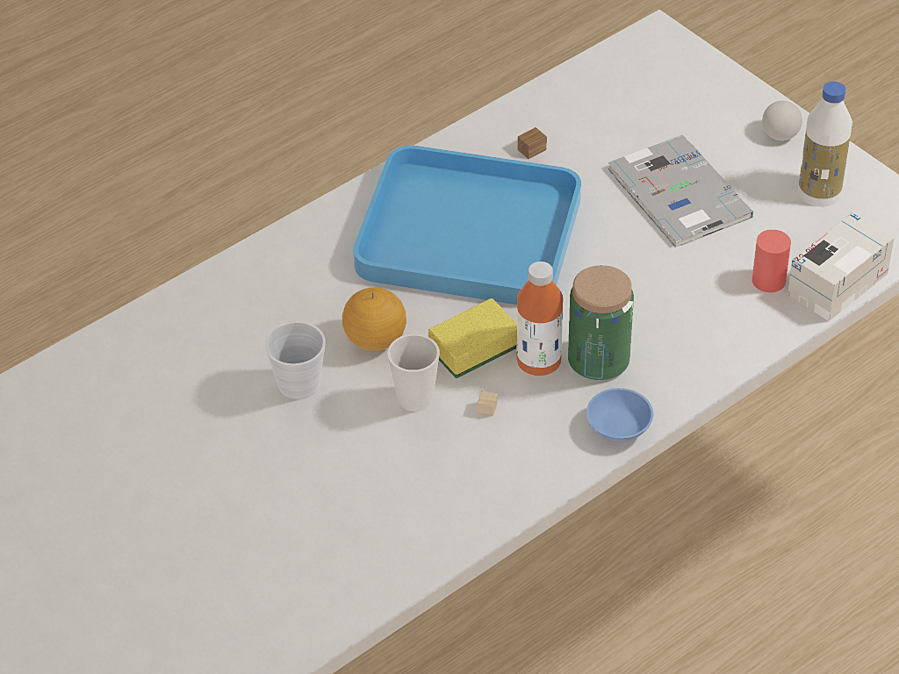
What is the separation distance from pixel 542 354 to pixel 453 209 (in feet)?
1.10

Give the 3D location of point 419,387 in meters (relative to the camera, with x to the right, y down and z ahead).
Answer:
(-0.038, 0.063, 2.773)

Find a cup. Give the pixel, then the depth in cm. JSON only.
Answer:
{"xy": [413, 370], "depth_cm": 274.7}

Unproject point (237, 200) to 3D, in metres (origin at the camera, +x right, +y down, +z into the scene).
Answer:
(-0.382, -0.246, 3.978)

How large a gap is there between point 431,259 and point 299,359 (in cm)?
26.0

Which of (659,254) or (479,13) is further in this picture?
(479,13)

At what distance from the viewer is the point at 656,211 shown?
304.5 centimetres

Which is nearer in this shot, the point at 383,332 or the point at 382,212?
the point at 383,332

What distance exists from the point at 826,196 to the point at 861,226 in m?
0.12

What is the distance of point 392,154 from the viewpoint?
3105mm

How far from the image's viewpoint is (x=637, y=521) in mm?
3455

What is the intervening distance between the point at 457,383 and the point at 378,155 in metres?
1.28

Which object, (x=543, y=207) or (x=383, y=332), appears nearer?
(x=383, y=332)

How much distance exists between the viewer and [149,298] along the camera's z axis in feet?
9.71

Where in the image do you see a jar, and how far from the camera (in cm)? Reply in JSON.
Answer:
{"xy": [600, 322], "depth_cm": 276.1}

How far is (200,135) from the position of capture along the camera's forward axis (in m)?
4.10

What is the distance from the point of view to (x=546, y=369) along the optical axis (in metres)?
2.85

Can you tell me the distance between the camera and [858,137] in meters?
4.07

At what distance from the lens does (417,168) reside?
10.258ft
